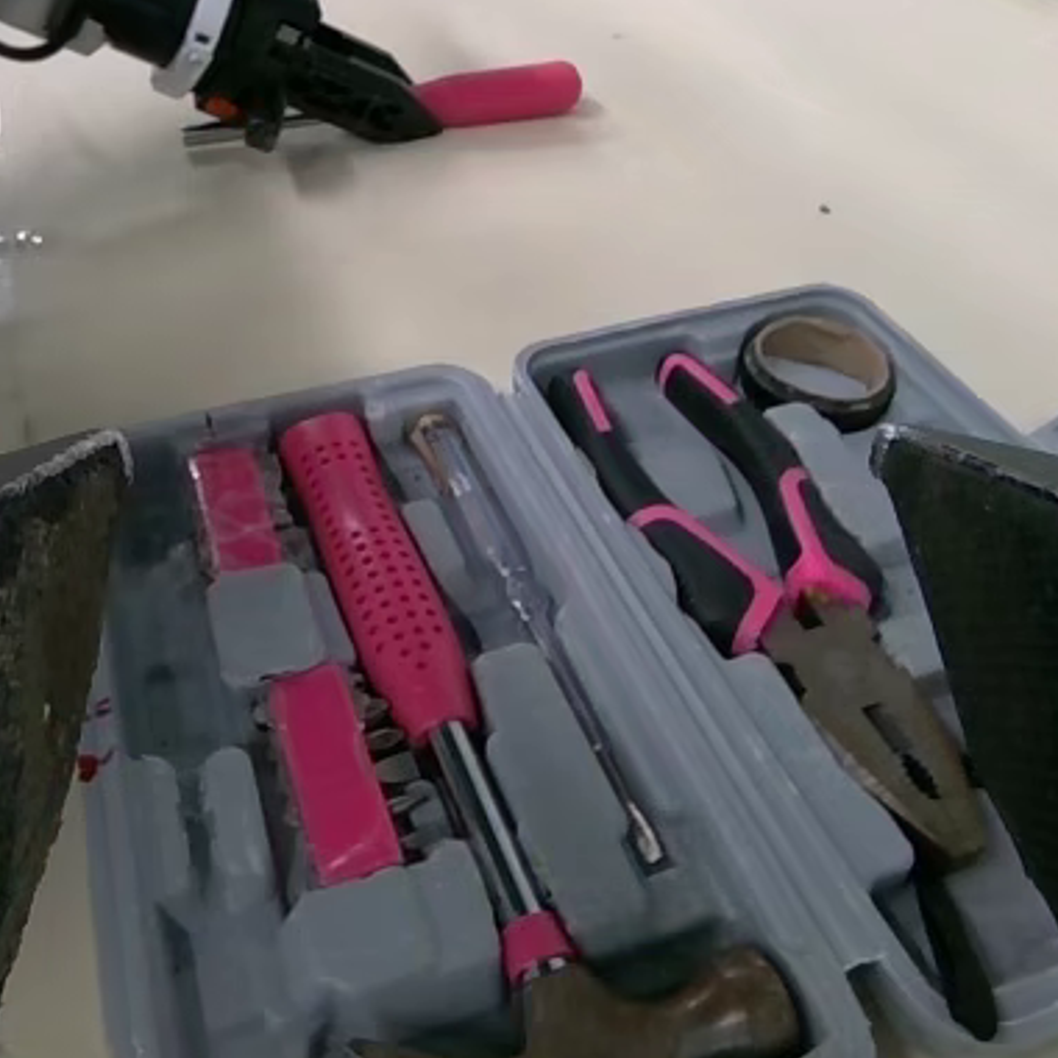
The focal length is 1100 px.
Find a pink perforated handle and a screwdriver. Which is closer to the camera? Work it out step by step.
Pink perforated handle: pixel (388, 599), depth ≈ 24.7 cm
Screwdriver: pixel (444, 452), depth ≈ 28.9 cm
Depths: 24.7 < 28.9
Answer: pink perforated handle
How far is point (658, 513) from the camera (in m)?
0.269
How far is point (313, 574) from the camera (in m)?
0.259
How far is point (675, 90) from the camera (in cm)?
50.2
